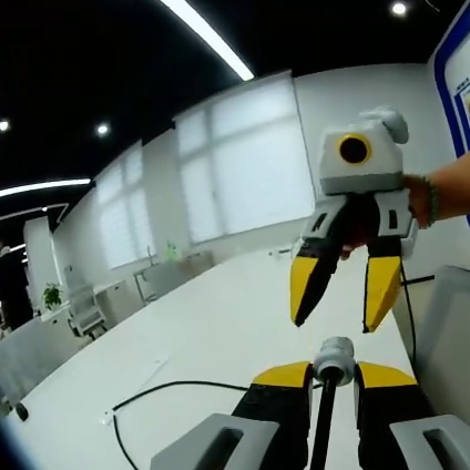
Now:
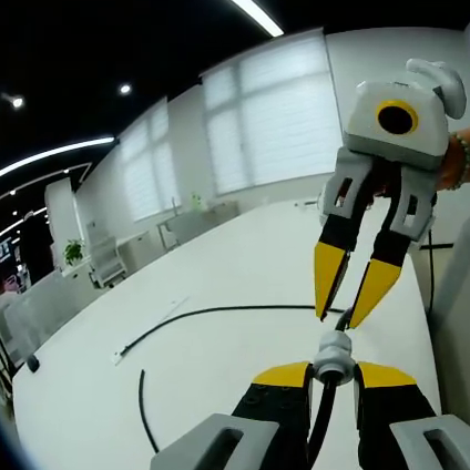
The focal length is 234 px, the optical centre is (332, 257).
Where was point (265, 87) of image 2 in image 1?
[236, 132]
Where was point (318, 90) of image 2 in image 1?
[287, 134]
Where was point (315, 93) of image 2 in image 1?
[284, 138]
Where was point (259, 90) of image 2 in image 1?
[231, 136]
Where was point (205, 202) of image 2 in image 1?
[180, 251]
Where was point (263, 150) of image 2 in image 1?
[235, 198]
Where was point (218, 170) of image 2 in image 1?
[192, 218]
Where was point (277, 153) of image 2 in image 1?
[249, 201]
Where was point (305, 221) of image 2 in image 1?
[280, 269]
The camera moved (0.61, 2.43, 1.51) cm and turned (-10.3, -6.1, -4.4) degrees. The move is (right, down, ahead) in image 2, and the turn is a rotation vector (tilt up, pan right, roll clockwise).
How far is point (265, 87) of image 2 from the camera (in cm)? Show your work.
In image 1: (236, 132)
Lens distortion: too large to triangulate
Depth ≈ 212.0 cm
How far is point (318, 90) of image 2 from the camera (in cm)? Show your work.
In image 1: (287, 134)
Lens distortion: too large to triangulate
Depth ≈ 205.8 cm
